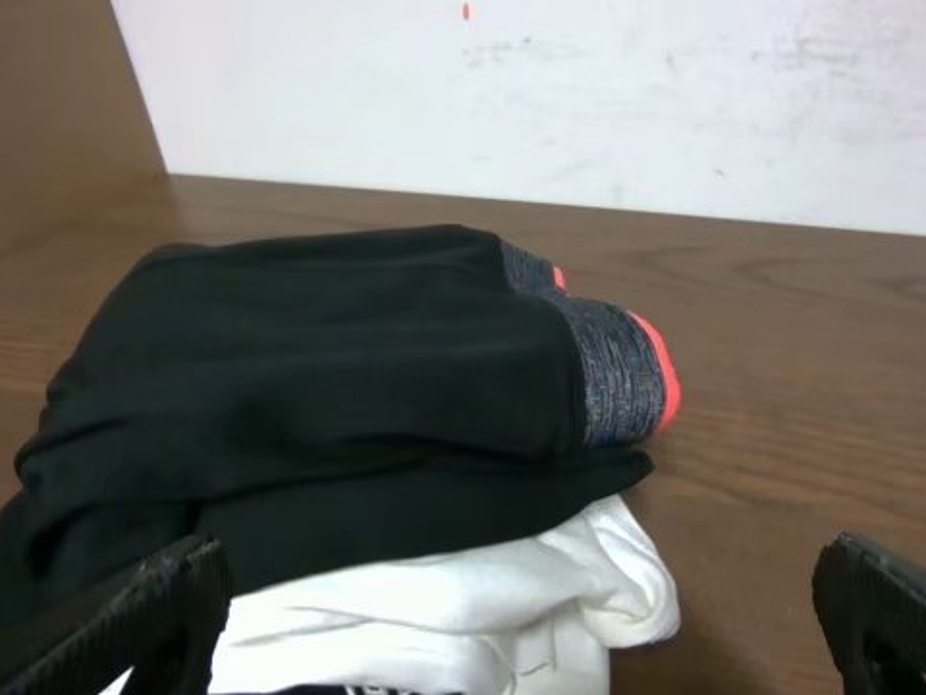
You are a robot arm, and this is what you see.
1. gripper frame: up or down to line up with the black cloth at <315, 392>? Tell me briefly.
Go down.
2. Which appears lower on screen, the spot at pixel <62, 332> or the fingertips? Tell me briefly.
The fingertips are lower in the photo.
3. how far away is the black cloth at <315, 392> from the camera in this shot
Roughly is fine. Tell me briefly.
Somewhere near 196 millimeters.
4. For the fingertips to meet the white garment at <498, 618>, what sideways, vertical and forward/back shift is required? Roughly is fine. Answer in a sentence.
You'd move 8 millimeters to the left, 93 millimeters down and 71 millimeters forward.
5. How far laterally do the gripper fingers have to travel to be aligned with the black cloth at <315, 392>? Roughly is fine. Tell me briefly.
My estimate is 66 millimeters to the left.
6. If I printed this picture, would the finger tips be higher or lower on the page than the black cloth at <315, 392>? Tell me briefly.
In the picture, the finger tips appear lower than the black cloth at <315, 392>.
